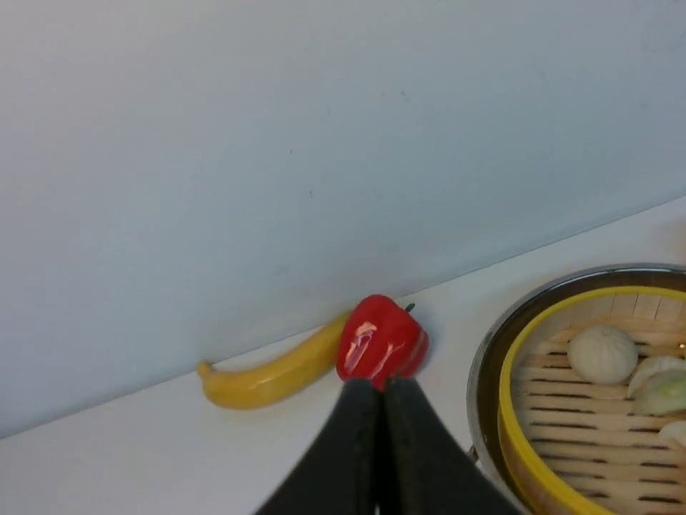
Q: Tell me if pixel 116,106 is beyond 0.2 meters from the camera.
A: yes
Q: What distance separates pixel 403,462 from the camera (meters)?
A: The distance between the lens and pixel 403,462 is 0.086 meters.
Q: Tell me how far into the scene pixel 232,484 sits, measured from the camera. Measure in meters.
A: Along the camera's viewing axis, pixel 232,484 is 0.569 meters out.
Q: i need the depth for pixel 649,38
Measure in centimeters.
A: Pixel 649,38 lies at roughly 55.3 centimeters from the camera.
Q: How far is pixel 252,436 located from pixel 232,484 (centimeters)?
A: The real-world distance between pixel 252,436 and pixel 232,484 is approximately 4.7 centimeters.
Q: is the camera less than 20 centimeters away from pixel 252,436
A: no
